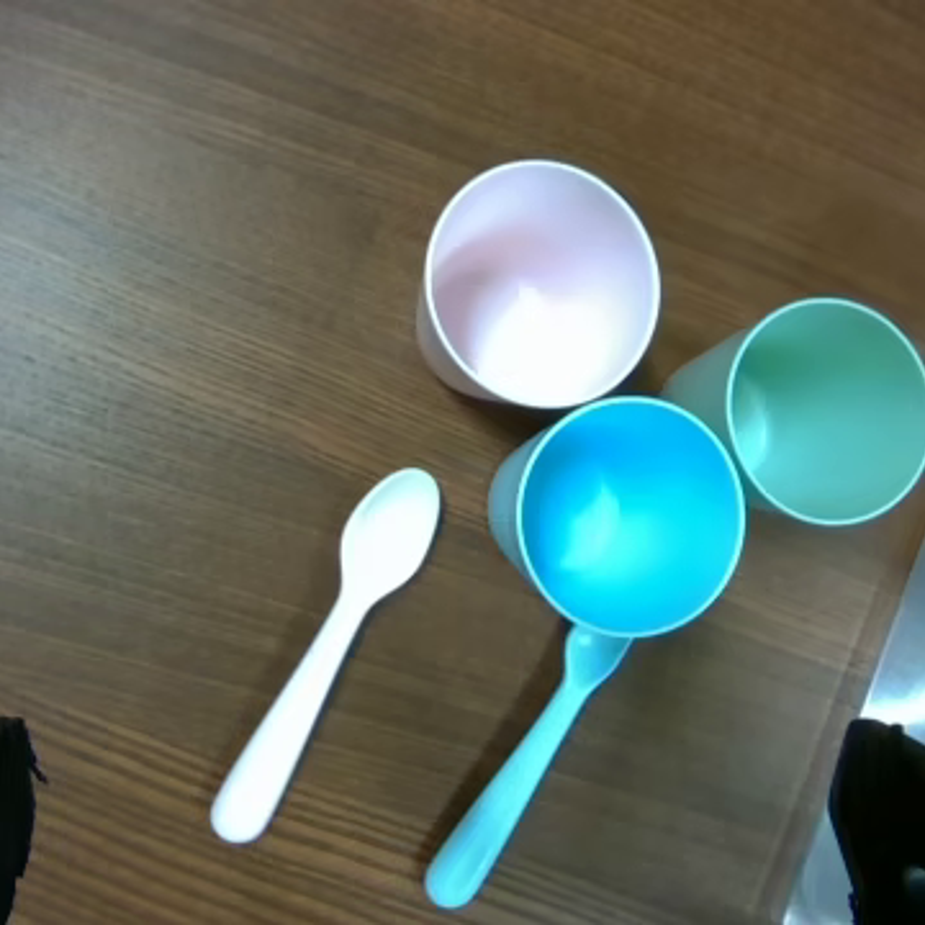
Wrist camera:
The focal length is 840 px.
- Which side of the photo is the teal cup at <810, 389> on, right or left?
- Right.
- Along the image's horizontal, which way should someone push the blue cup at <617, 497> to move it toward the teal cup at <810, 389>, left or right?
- Right.
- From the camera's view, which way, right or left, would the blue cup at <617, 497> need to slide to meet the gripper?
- Left.
